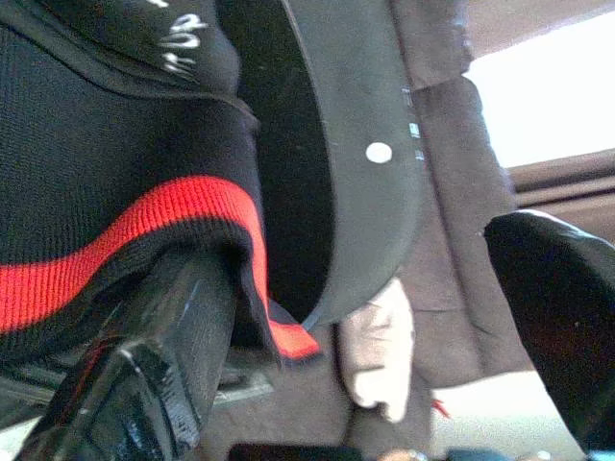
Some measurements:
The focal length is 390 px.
For this image, determine the depth of point (537, 341). [centimeters] Number only.
=> 8
Depth comparison between point (240, 203) and point (130, 70): which is farther?
=> point (130, 70)
Where along the depth axis is point (154, 223), counting from the camera, in centimeters? Number only.
=> 7
From this vantage point, how far off is point (505, 234), in centimeters? Number only.
=> 9
